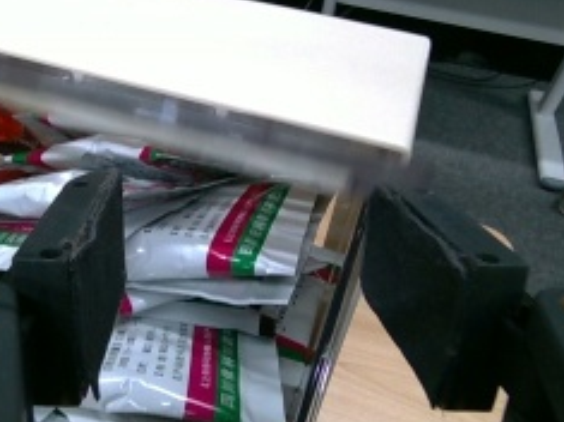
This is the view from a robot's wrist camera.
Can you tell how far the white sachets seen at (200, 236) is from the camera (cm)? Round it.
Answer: 15 cm
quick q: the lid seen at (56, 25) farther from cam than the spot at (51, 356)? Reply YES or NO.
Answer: YES
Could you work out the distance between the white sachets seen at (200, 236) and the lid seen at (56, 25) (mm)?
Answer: 83 mm
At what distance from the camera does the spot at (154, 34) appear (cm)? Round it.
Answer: 16 cm
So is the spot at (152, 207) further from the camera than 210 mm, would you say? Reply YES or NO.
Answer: NO
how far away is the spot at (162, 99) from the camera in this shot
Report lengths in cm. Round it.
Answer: 14 cm
